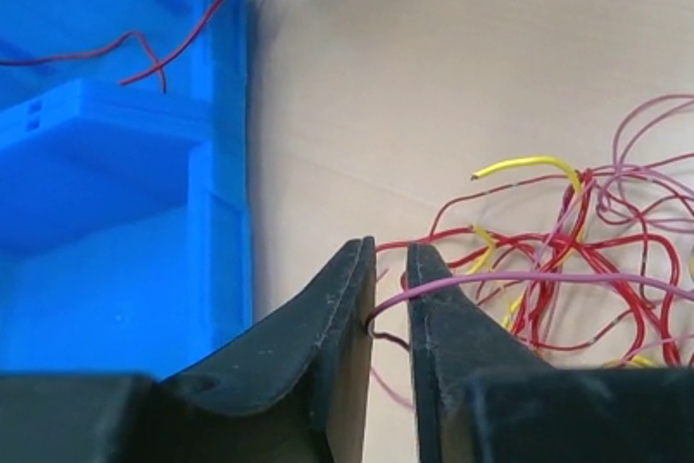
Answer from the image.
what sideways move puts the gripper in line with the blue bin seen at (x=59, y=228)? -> Taken left-right from the claw, the blue bin seen at (x=59, y=228) is located 226 mm to the left.
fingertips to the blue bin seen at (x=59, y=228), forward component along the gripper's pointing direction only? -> Ignoring sideways offset, the blue bin seen at (x=59, y=228) is ahead of the fingertips along the tool axis by 170 mm.
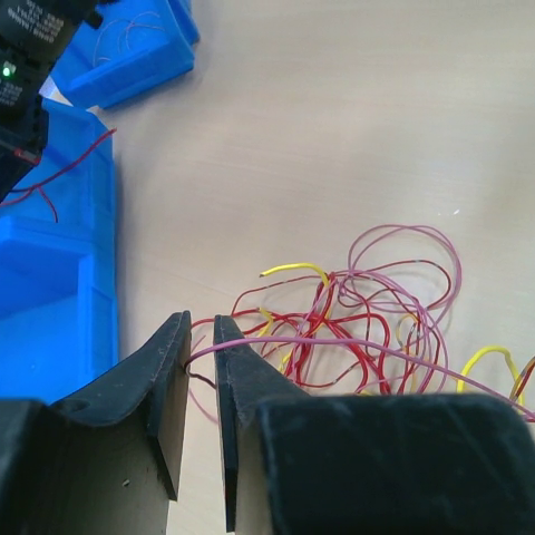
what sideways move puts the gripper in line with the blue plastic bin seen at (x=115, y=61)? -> Taken left-right from the claw, the blue plastic bin seen at (x=115, y=61) is located 100 mm to the left.
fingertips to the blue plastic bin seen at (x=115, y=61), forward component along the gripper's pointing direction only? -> Ignoring sideways offset, the blue plastic bin seen at (x=115, y=61) is ahead of the fingertips along the tool axis by 375 mm.
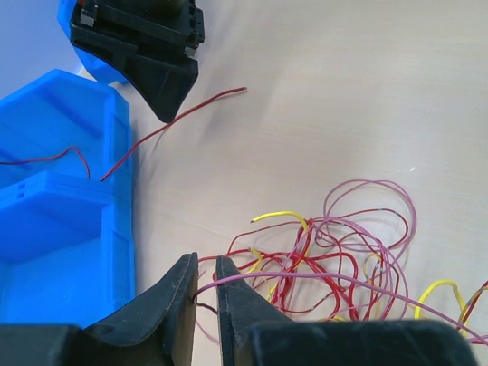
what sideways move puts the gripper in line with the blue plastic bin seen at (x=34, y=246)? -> Taken left-right from the claw, the blue plastic bin seen at (x=34, y=246) is located 221 mm to the left.
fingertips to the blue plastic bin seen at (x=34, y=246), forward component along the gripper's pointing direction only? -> Ignoring sideways offset, the blue plastic bin seen at (x=34, y=246) is ahead of the fingertips along the tool axis by 168 mm.
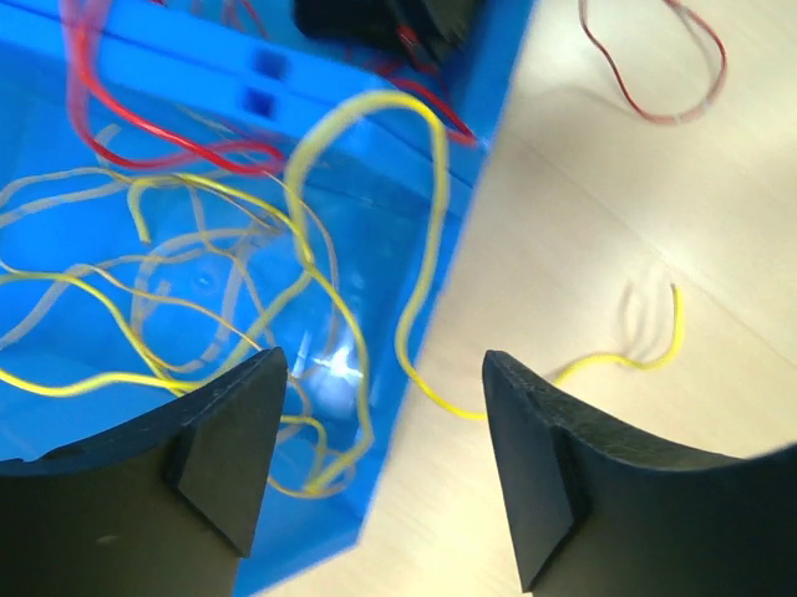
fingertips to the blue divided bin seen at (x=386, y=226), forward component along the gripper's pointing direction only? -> Ignoring sideways offset, the blue divided bin seen at (x=386, y=226) is ahead of the fingertips along the tool axis by 102 mm.
